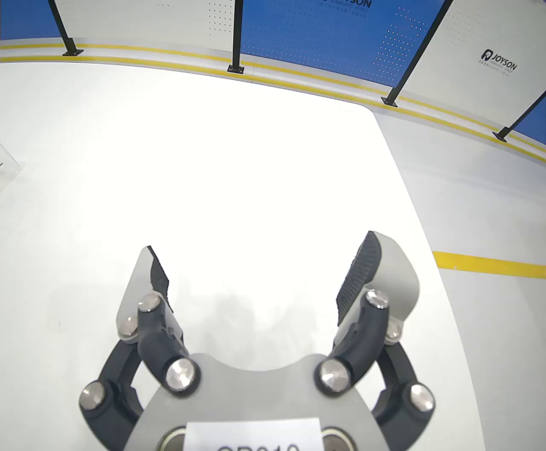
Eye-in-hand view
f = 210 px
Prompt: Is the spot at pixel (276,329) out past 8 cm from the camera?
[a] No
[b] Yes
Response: b

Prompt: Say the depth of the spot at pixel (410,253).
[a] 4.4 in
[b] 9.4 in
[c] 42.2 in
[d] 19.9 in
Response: b

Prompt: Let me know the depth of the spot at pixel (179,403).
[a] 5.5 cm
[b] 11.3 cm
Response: a

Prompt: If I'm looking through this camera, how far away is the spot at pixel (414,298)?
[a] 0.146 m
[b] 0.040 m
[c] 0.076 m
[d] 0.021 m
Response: c

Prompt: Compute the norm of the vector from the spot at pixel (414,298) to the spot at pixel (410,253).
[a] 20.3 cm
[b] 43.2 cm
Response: a

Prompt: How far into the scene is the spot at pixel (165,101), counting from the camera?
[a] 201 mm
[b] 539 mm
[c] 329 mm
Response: c

